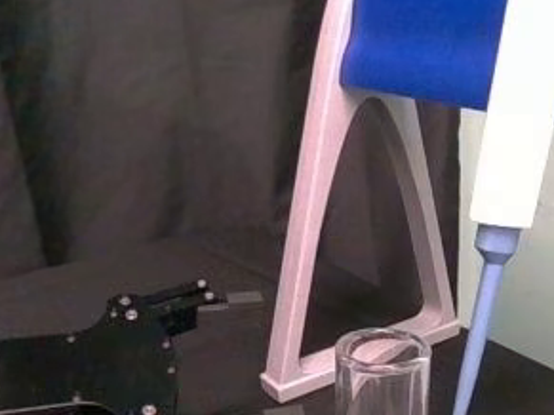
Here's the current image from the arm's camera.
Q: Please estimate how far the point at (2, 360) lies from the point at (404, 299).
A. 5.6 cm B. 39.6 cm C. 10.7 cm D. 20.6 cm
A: B
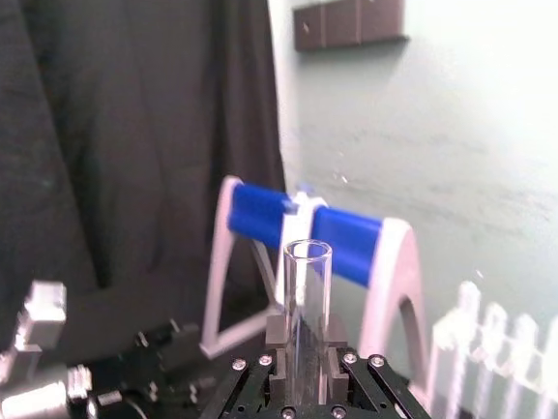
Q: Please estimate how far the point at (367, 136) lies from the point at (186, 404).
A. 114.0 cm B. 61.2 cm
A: B
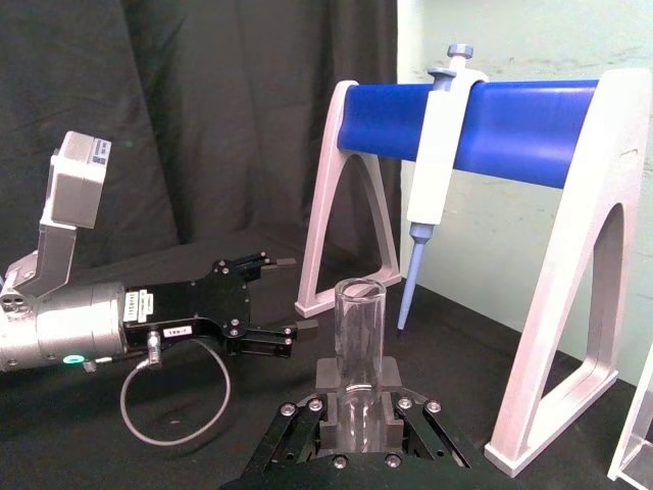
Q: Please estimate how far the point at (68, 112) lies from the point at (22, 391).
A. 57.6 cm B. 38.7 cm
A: B
